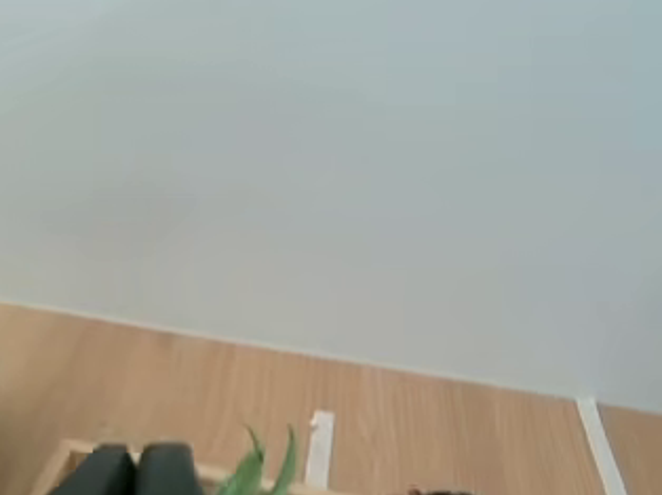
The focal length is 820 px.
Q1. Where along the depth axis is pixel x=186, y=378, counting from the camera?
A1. I'd estimate 49.9 centimeters.

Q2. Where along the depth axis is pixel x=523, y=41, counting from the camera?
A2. I'd estimate 44.5 centimeters.

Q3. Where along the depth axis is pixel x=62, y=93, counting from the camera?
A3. I'd estimate 47.5 centimeters.

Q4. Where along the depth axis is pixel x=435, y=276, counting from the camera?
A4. I'd estimate 51.4 centimeters.

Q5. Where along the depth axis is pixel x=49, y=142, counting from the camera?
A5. I'd estimate 49.0 centimeters.

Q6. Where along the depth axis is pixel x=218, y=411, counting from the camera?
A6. I'd estimate 47.7 centimeters.

